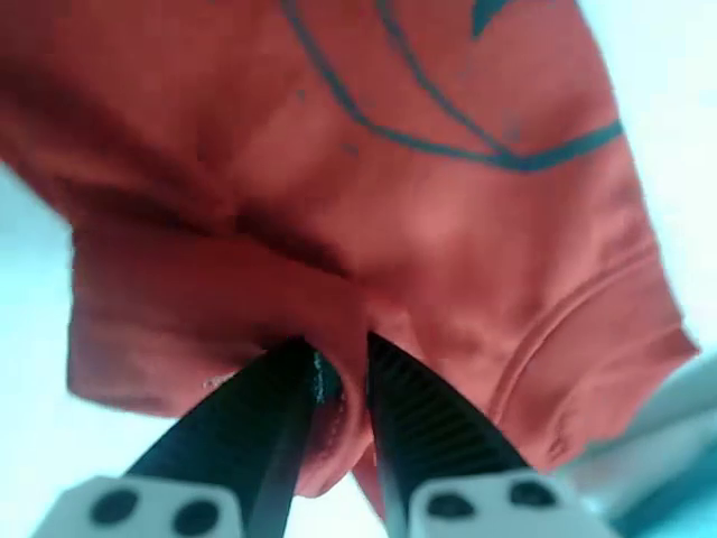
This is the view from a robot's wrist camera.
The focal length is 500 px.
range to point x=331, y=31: 4.7 inches
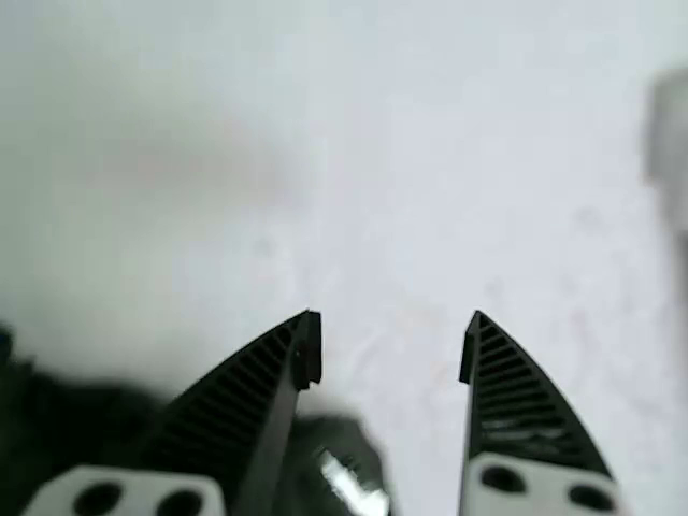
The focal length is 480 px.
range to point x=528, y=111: 7.4 inches
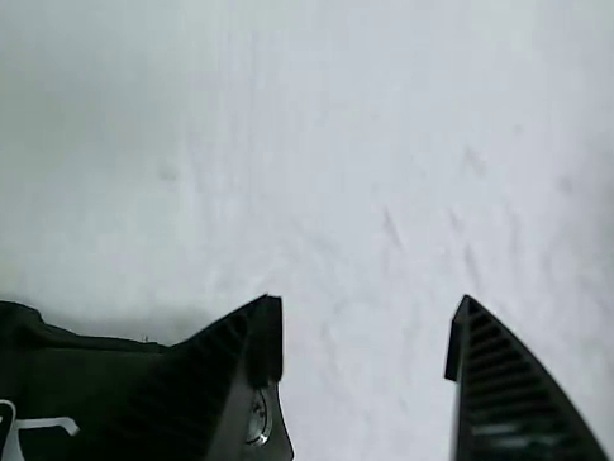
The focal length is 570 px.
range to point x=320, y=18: 9.5 inches
